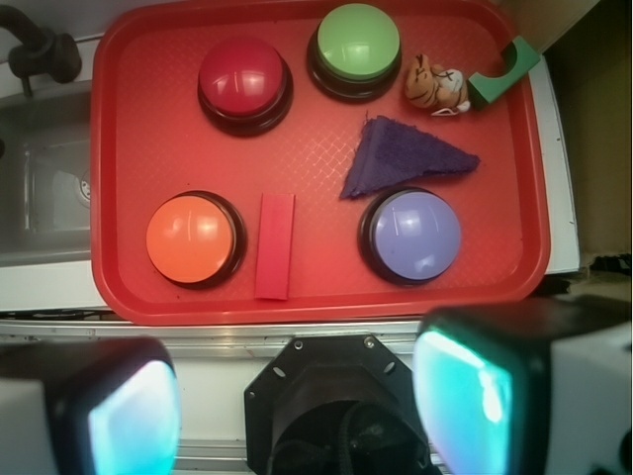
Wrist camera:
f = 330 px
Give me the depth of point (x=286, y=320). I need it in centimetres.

approximately 28.5 cm

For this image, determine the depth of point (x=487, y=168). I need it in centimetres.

approximately 30.2 cm

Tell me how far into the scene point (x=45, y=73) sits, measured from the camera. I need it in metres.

approximately 0.299 m

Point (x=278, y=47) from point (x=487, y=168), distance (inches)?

approximately 9.1 in

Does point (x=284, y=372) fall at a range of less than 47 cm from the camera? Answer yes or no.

yes

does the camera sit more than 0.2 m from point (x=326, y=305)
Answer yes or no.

yes

